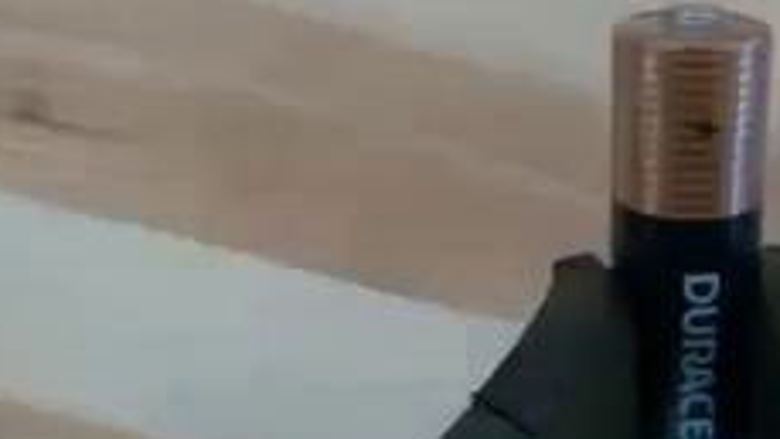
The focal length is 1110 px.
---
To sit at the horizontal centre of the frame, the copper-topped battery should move left.
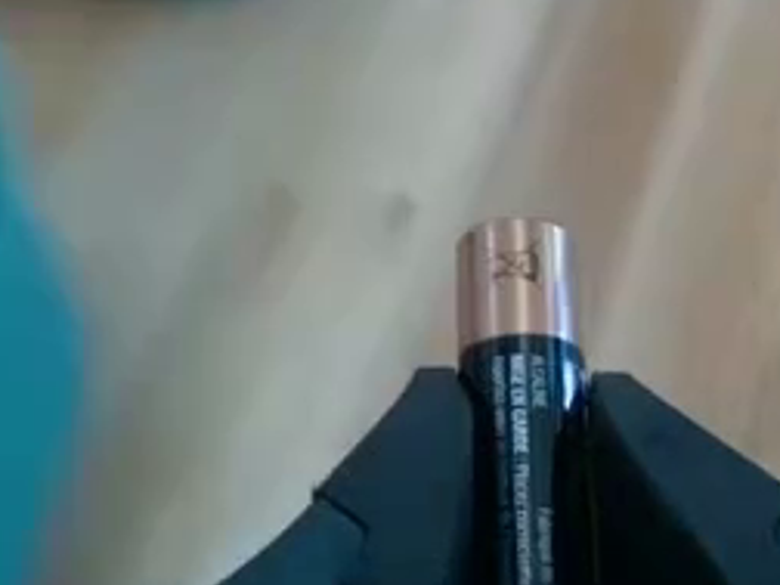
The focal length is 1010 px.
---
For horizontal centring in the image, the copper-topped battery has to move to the left.
